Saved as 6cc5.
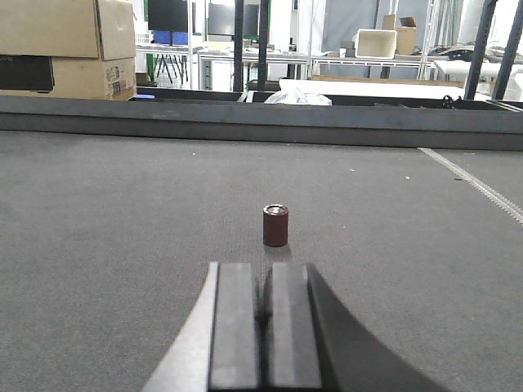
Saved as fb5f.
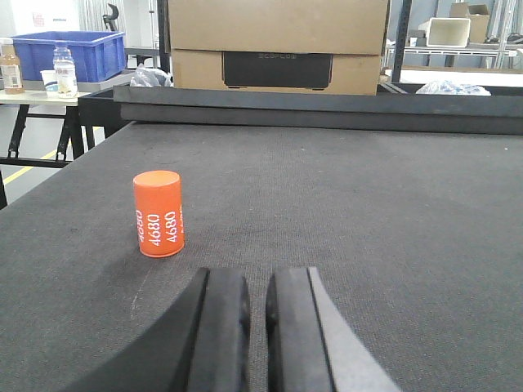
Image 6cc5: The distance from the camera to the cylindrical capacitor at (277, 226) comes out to 457 mm.
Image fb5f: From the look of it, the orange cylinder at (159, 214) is 396 mm from the camera.
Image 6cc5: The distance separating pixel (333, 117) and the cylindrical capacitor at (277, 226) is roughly 483 mm.
